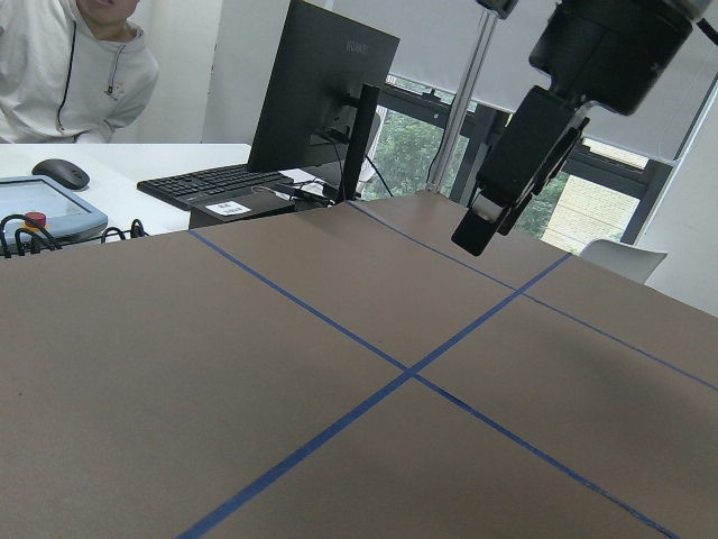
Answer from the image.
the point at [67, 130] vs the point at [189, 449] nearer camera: the point at [189, 449]
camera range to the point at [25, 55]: 141 centimeters
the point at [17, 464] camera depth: 36 centimeters
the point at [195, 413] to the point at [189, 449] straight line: 4 centimeters
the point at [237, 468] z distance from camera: 40 centimeters
